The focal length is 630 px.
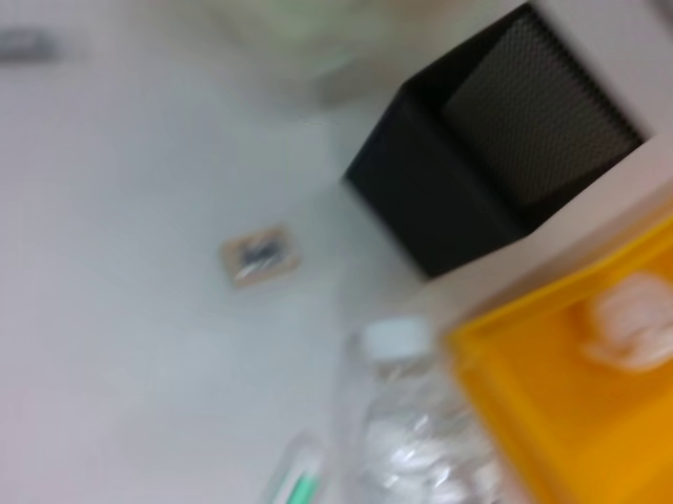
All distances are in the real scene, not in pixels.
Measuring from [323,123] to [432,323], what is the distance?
123 millimetres

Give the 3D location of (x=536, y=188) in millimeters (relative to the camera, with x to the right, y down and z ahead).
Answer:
(91, -31, 303)

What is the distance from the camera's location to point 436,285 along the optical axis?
0.336 meters

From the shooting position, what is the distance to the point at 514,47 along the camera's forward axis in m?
0.261

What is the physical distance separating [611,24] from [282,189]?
0.244 meters

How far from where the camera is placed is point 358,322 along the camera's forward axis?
32.1 centimetres

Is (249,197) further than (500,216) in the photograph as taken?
Yes

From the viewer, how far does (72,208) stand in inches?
11.98

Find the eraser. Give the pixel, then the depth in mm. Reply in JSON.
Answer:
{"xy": [260, 255], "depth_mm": 318}

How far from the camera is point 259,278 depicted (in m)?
0.314

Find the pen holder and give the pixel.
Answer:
(484, 179)

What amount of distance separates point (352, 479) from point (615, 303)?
0.166 m

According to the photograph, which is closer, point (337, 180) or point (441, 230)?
point (441, 230)

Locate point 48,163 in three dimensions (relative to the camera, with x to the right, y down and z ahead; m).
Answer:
(-0.141, -0.043, 0.307)

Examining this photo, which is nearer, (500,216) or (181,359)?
(500,216)

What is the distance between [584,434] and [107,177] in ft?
0.899

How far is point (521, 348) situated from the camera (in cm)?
33.7

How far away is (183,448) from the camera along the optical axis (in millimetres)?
289

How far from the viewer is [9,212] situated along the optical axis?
0.978ft
